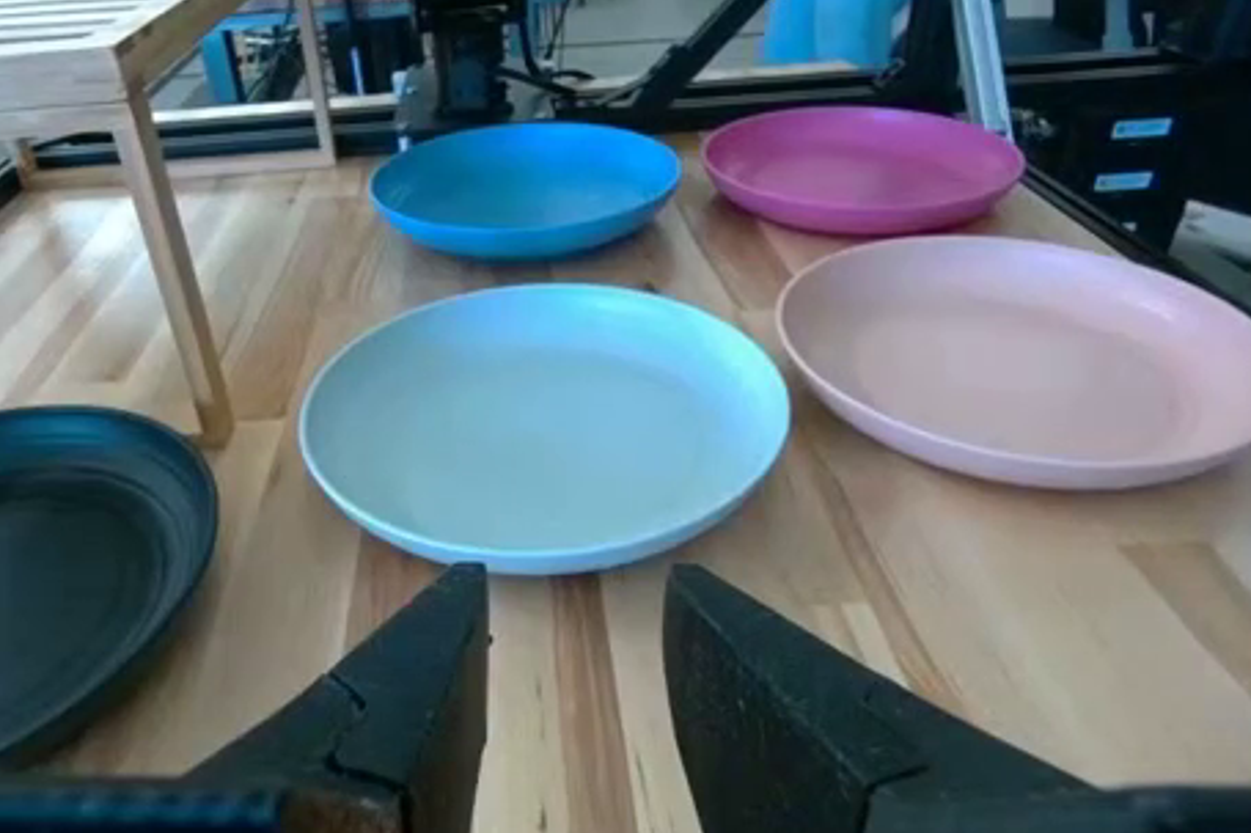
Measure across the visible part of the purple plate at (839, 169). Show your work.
True size ≈ 18.5 cm
Edge pixels: (710, 171), (1021, 171)
Size in the image = 1021 - 710 = 311 px
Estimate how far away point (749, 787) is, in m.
0.079
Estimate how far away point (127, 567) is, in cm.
32.7
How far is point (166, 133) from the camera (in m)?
0.760
